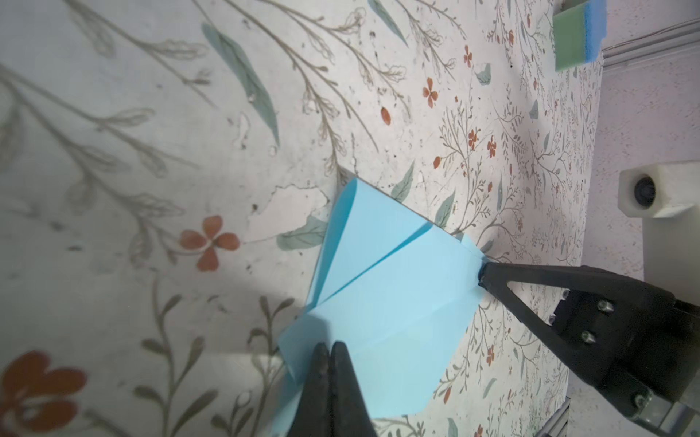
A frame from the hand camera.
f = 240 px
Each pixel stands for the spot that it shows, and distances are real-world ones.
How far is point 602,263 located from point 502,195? 55.4 cm.
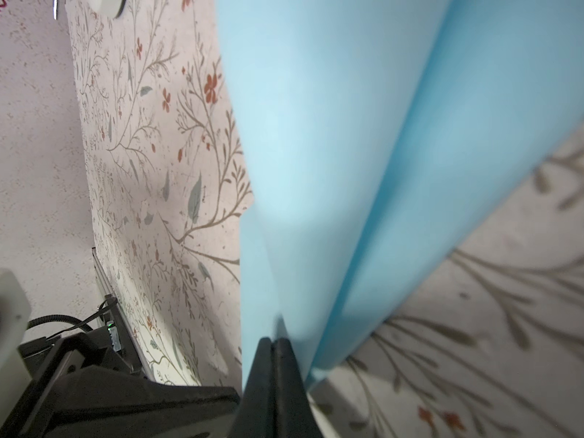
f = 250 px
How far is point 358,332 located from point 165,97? 16.3 cm.
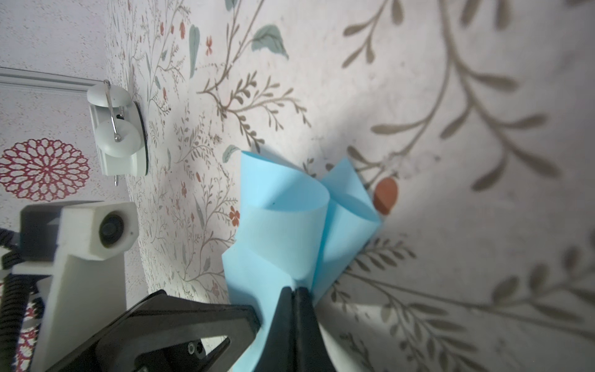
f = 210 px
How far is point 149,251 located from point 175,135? 39.3 cm.
